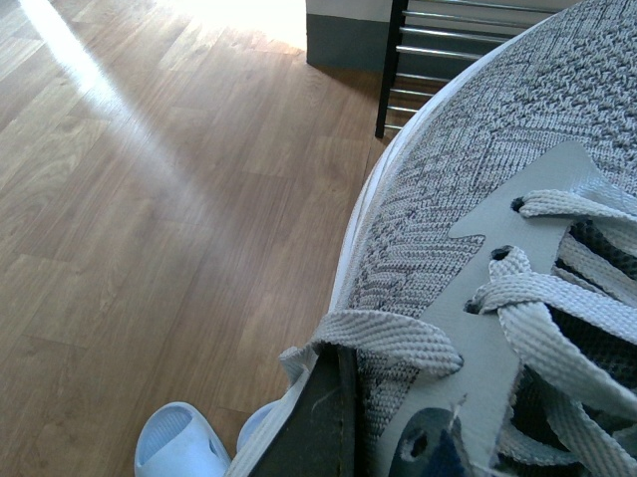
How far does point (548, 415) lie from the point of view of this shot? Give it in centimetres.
7.3 cm.

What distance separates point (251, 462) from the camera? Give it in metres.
0.074 m.

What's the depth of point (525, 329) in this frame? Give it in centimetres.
6.4 cm.

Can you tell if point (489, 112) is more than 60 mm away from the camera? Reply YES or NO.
YES.

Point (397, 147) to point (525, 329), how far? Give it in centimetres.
8.9 cm.

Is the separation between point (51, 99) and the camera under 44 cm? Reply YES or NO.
NO.

